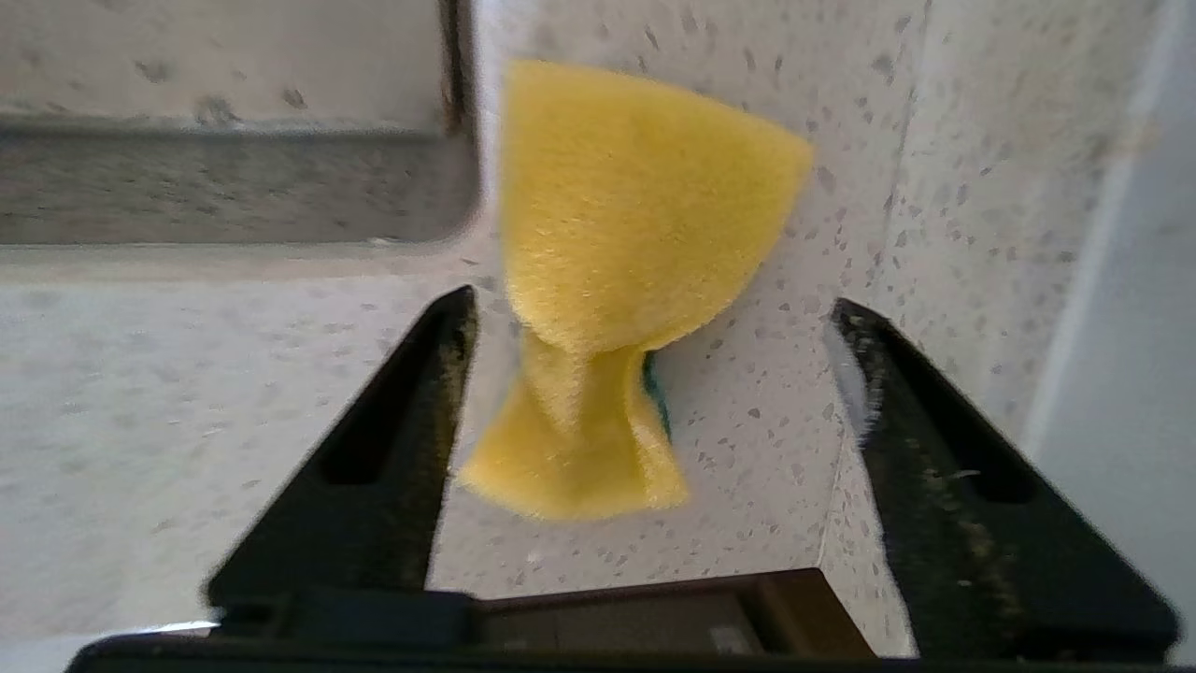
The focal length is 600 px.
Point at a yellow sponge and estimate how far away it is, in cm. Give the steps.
Pixel: (617, 281)
Opposite edges: (611, 516), (663, 83)
Apparent span = √((663 − 611)² + (516 − 83)²) = 436 px
True span ≈ 10.6 cm
Depth = focal length × true span / apparent span = 600 × 10.6 / 436 = 14.6 cm
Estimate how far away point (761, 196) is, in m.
0.140
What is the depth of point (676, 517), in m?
0.192
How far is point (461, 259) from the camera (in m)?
0.158
